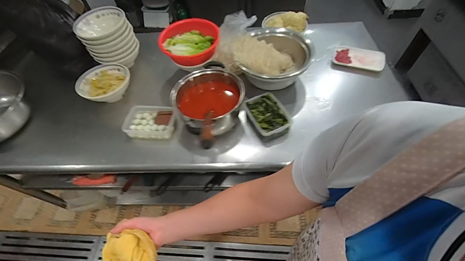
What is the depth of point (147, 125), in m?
0.829
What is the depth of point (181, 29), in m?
0.920
